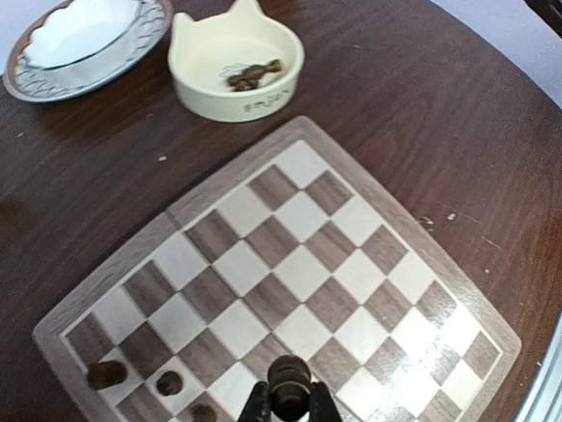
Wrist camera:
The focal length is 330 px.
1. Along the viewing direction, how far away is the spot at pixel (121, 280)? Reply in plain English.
0.208 meters, roughly.
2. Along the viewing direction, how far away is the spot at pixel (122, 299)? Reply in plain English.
0.204 meters, roughly.
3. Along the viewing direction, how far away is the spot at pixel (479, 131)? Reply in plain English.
0.338 meters, roughly.
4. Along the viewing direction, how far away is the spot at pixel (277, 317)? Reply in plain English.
0.211 meters, roughly.
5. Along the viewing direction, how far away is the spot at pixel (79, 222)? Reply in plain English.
0.246 meters, roughly.
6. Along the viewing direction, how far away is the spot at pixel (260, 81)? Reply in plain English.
0.307 meters, roughly.
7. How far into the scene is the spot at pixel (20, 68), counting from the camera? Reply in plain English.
Looks like 0.257 meters.
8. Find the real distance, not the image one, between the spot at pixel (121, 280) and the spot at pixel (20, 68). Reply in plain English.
Looks like 0.272 meters.
